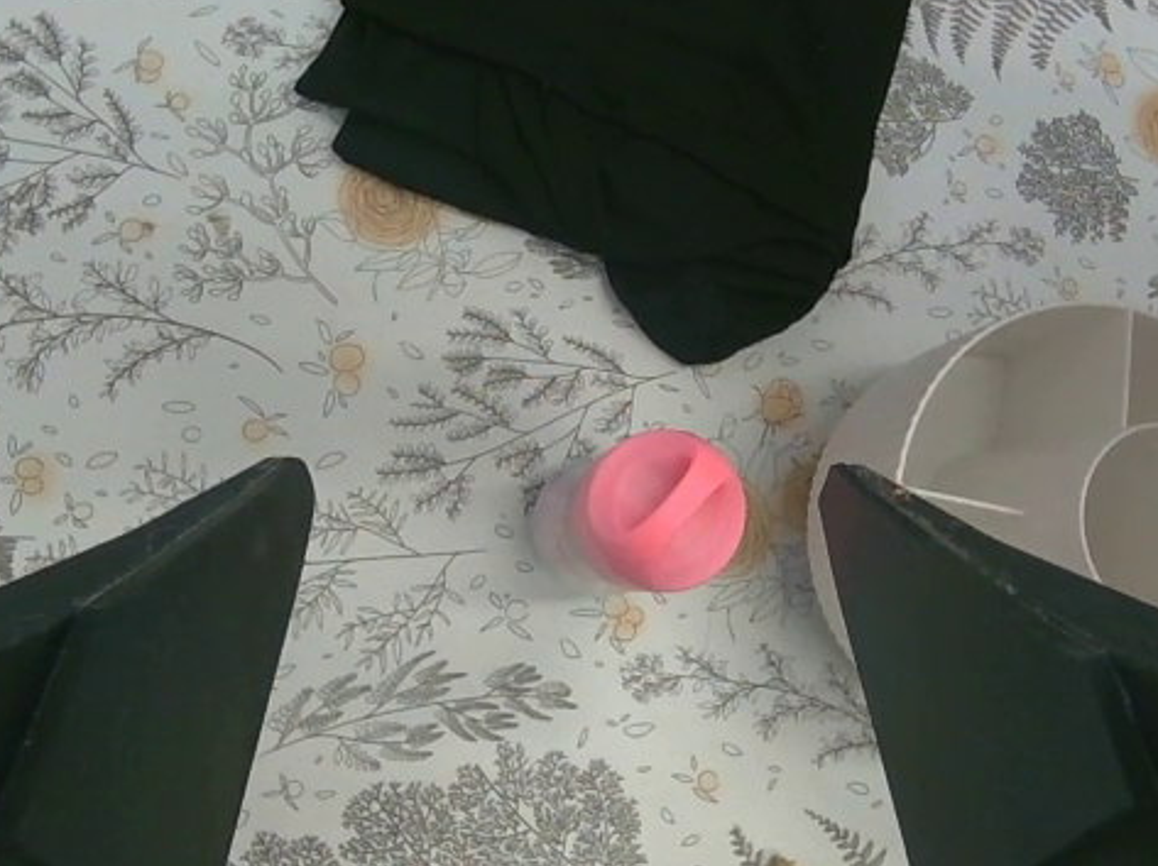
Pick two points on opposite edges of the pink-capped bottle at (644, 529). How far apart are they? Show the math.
Physical size ≈ 3.9 cm
Edges: (608, 451), (673, 591)
Size in pixels = √((673 − 608)² + (591 − 451)²) = 154 px
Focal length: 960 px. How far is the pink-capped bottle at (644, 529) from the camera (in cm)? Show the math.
Distance from the camera = focal length × physical size / size in pixels = 960 × 3.9 / 154 = 24.3 cm
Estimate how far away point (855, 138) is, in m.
0.391
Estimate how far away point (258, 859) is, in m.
0.324
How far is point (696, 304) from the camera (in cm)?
36.9
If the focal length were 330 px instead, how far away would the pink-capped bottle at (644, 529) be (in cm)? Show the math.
Distance from the camera = focal length × physical size / size in pixels = 330 × 3.9 / 154 = 8.4 cm
